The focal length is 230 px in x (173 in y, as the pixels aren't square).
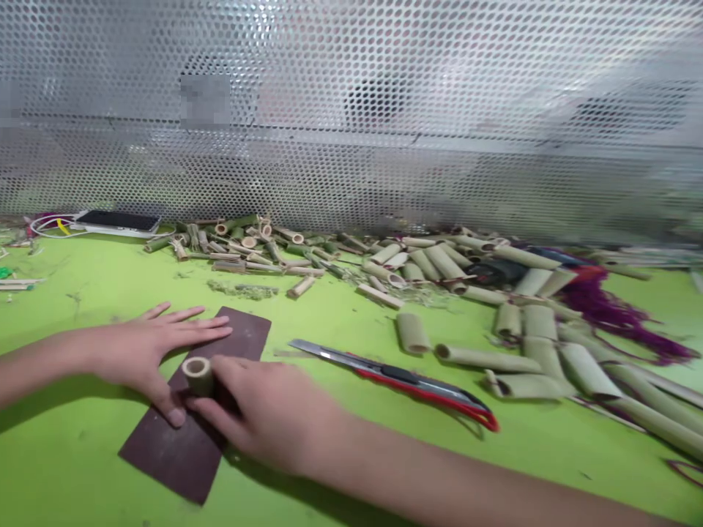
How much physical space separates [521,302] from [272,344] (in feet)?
1.353

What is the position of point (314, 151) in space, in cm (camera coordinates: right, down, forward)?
(-7.3, -36.0, 61.1)

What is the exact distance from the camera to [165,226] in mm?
431

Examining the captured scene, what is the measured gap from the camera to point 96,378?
0.126m

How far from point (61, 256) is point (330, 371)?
1.579ft

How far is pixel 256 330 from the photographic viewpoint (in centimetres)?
30.1

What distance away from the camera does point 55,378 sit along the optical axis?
9.6 centimetres

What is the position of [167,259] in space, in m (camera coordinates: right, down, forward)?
(-0.302, -0.009, 0.345)

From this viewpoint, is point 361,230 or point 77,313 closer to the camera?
point 77,313

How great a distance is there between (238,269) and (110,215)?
48.9 centimetres

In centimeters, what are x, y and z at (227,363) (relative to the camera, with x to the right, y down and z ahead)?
(-9.5, 12.0, 19.0)

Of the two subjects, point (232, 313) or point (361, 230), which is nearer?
point (232, 313)

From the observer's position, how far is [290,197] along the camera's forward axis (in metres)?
0.605

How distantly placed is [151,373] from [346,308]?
302 mm

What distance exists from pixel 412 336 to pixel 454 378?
0.200 feet

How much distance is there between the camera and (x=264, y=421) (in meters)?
0.169

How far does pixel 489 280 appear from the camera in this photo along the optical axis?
0.561 meters

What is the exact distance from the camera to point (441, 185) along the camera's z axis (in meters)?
0.760

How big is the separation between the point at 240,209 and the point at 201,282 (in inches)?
11.42

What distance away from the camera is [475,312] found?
528 mm
